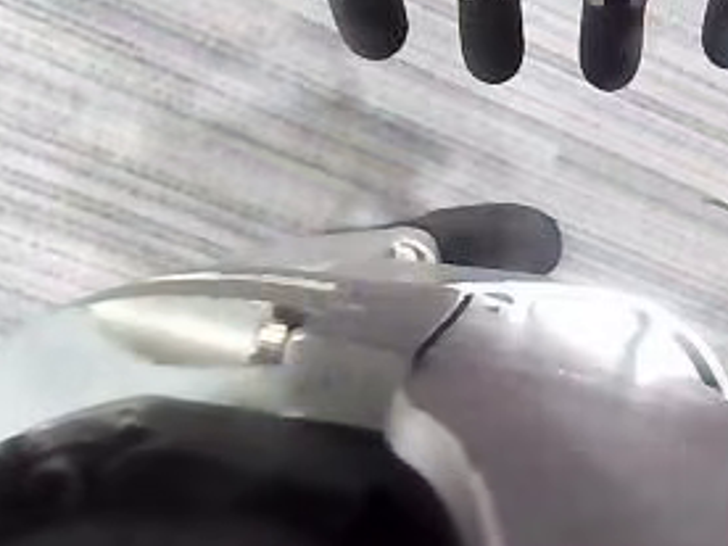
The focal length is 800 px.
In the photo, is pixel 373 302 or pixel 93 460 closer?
pixel 93 460

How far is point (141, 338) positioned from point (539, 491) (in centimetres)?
9.0

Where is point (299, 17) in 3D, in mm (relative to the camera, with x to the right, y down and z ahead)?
(-41, -178, 585)

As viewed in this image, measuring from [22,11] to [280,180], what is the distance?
189mm

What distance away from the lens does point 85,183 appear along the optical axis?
0.60 meters

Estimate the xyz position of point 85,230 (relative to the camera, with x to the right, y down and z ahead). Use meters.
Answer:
(-0.176, -0.029, 0.599)

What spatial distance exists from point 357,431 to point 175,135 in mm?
506

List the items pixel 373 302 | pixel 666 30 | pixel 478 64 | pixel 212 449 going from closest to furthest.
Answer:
pixel 212 449 < pixel 373 302 < pixel 478 64 < pixel 666 30

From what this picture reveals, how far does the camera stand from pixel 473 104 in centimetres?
58.3

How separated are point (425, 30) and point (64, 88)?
238 mm

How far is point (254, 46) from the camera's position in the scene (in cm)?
58.8

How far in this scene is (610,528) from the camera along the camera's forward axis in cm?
9.0

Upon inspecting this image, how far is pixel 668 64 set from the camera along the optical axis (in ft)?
1.89

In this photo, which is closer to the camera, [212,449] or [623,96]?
[212,449]

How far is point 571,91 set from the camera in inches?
22.80

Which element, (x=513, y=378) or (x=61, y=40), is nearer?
(x=513, y=378)

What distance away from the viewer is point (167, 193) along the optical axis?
1.954ft

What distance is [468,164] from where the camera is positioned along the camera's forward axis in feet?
1.92

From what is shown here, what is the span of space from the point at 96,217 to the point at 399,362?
504mm

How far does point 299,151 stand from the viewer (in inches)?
23.25

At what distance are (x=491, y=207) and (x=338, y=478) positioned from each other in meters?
0.49

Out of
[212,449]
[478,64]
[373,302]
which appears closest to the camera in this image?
[212,449]

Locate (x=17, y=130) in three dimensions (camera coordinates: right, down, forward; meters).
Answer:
(-0.215, -0.093, 0.597)
